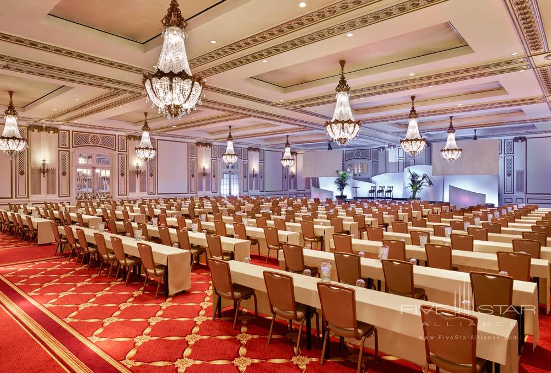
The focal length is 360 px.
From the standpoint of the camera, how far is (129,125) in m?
17.6

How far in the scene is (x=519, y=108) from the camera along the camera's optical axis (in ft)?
46.8

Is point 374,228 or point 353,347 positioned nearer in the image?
point 353,347

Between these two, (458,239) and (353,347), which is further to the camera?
(458,239)

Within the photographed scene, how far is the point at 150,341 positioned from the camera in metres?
3.85

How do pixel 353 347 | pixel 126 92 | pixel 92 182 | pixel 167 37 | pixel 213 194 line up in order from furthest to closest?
pixel 213 194
pixel 92 182
pixel 126 92
pixel 167 37
pixel 353 347

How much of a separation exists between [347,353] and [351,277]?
1.16 meters

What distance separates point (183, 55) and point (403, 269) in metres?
4.10

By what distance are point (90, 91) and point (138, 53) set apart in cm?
431

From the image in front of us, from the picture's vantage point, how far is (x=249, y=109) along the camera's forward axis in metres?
13.0

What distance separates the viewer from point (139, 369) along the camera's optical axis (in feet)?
10.8

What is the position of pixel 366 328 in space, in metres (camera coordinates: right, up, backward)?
(0.81, -1.27, -3.20)

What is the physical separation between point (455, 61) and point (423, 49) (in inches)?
31.3

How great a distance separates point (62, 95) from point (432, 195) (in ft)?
65.2

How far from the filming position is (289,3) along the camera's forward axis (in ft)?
17.8

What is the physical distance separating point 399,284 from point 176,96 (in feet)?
12.8

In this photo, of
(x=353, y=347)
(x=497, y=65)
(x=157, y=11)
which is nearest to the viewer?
(x=353, y=347)

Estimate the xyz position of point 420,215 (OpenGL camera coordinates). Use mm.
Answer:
(5093, -1024, -12508)

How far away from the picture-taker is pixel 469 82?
31.7ft

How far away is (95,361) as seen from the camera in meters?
3.43

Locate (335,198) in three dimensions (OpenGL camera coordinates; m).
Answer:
(4.35, -0.87, -25.69)

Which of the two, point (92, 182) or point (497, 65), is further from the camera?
point (92, 182)

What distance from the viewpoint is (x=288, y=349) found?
144 inches
